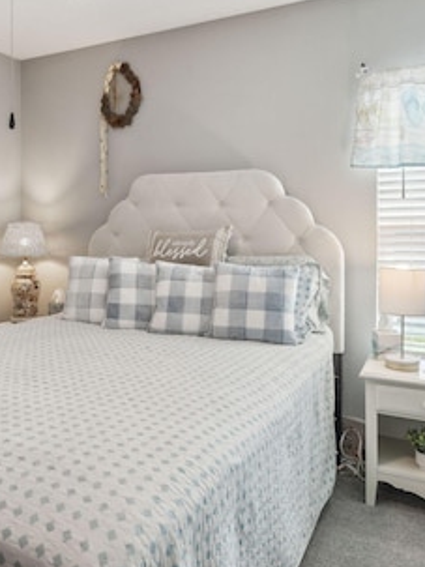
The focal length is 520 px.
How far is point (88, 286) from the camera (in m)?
2.928
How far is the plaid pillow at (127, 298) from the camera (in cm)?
270.9
